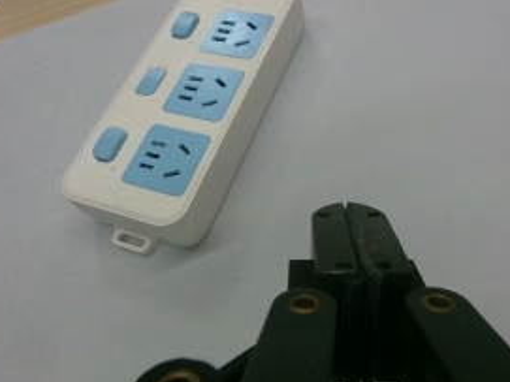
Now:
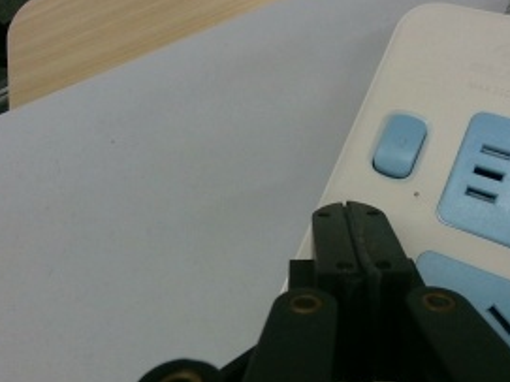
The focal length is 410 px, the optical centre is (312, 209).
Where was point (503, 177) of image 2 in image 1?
[230, 32]
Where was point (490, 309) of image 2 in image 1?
[216, 79]
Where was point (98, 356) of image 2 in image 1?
[15, 171]
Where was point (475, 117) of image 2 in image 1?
[221, 11]
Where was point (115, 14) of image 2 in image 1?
[45, 9]
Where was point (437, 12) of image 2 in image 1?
out of view
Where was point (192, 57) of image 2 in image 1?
[92, 18]
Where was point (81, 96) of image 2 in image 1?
[17, 43]
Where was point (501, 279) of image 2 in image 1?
[223, 68]
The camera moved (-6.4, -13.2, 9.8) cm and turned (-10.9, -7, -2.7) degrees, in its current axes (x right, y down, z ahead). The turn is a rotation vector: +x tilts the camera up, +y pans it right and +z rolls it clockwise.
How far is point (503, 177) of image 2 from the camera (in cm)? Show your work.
Match in image 1: (230, 32)
Lens distortion: small
Corrected for the turn = (230, 32) rotated by (10.9, 7, 2.7) degrees = (286, -69)
Shift in y = -69 - 177 = -246 px
Pixels from centre = -69 - 209 = -278 px
Depth = (focal length * move down - pixels from centre * move ahead) / shift = (410 * (-13.2) - (-278) * 9.8) / (-246) = (-5412 - (-2724.4)) / (-246) = -2687.6 / (-246) = 10.9 cm
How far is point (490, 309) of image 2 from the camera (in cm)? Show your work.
Match in image 1: (216, 79)
Lens distortion: small
Corrected for the turn = (216, 79) rotated by (10.9, 7, 2.7) degrees = (270, -13)
Shift in y = -13 - 309 = -322 px
Pixels from centre = -13 - 209 = -222 px
Depth = (focal length * move down - pixels from centre * move ahead) / shift = (410 * (-13.2) - (-222) * 9.8) / (-322) = (-5412 - (-2175.6)) / (-322) = -3236.4 / (-322) = 10.1 cm
